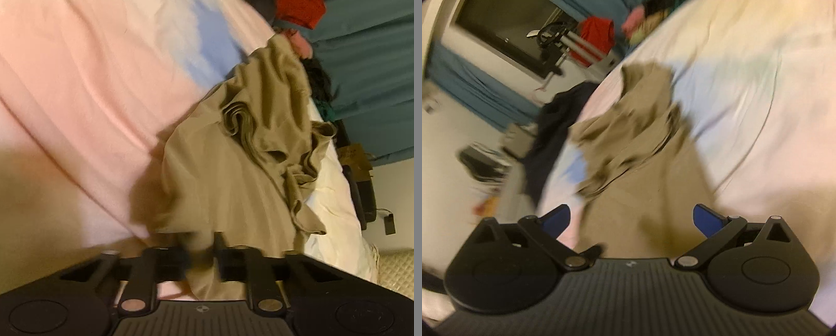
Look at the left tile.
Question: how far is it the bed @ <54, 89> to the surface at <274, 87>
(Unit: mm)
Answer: Roughly 222mm.

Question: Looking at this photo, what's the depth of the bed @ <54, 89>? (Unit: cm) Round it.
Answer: It's 11cm away.

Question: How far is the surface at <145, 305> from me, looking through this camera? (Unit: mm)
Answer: Roughly 58mm.

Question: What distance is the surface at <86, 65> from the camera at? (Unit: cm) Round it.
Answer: The camera is 12cm from the surface at <86, 65>.

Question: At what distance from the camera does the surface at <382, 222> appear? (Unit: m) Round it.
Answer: 1.40m or so.

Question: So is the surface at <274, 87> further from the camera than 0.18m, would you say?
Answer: Yes.

